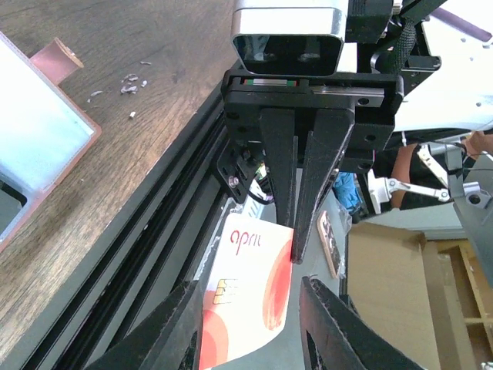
Q: Which side edge, left or right, would the black frame rail at pixel [146, 231] leave the frame through if it took the shortest horizontal path out?
A: left
Q: Which side of the black frame rail at pixel [146, 231] is the card at pixel [248, 297] on, right or left?
A: right
Q: Someone says the card at pixel [248, 297] is farther from the camera than the black frame rail at pixel [146, 231]. Are they right?
A: no
Q: With fake shallow focus locked on the nearest part of the scene, which of the black frame rail at pixel [146, 231] or the card at pixel [248, 297] would look softer?
A: the black frame rail
